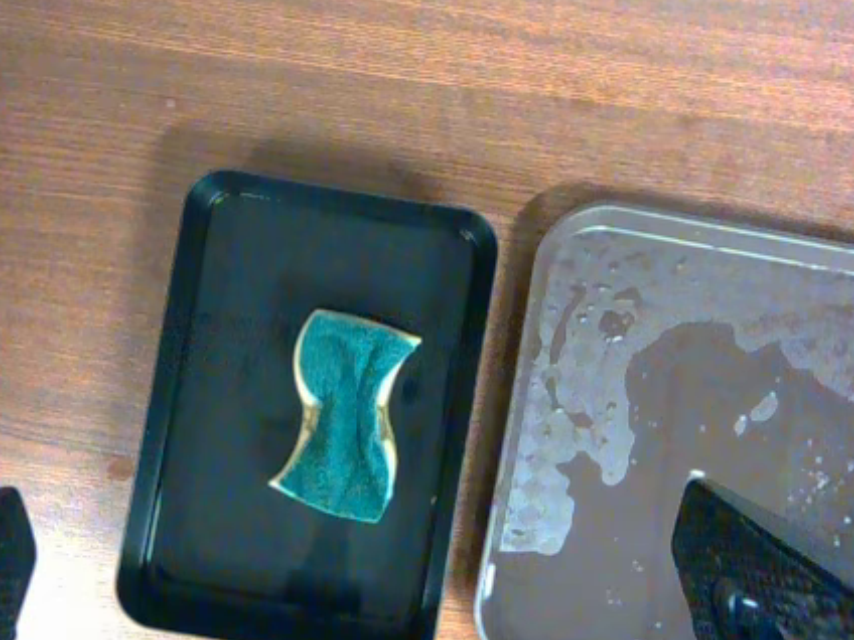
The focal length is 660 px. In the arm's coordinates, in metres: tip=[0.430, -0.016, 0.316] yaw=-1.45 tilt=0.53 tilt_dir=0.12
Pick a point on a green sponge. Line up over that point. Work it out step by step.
Green sponge: at (351, 415)
Spot straight below the gripper: (357, 383)
Gap right in the picture: about -0.003 m
Gap up in the picture: about -0.019 m
Picture right, in the arm's axes = (cos(yaw), sin(yaw)) = (cos(-1.45), sin(-1.45)) = (0.121, -0.993)
Picture up, in the arm's axes = (-sin(yaw), cos(yaw)) = (0.993, 0.121)
Move = gap right * picture right + gap up * picture up = -0.003 * (0.121, -0.993) + (-0.019) * (0.993, 0.121) = (-0.019, 0.001) m
New position = tip + move = (0.430, -0.016) + (-0.019, 0.001) = (0.411, -0.015) m
Length of the move = sqrt((-0.019)^2 + 0.001^2) = 0.019 m
Lined up to begin with (within 0.02 m)? 0.019 < 0.02, so yes
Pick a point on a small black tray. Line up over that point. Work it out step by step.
Small black tray: at (218, 331)
Spot straight below the gripper: (357, 383)
Gap right in the picture: about -0.090 m
Gap up in the picture: about 0.031 m
Picture right, in the arm's axes = (cos(yaw), sin(yaw)) = (cos(-1.45), sin(-1.45)) = (0.121, -0.993)
Picture up, in the arm's axes = (-sin(yaw), cos(yaw)) = (0.993, 0.121)
Move = gap right * picture right + gap up * picture up = -0.090 * (0.121, -0.993) + 0.031 * (0.993, 0.121) = (0.020, 0.093) m
New position = tip + move = (0.430, -0.016) + (0.020, 0.093) = (0.450, 0.077) m
Length of the move = sqrt(0.020^2 + 0.093^2) = 0.095 m
Lined up to begin with (within 0.02 m)? 0.095 >= 0.02, so no
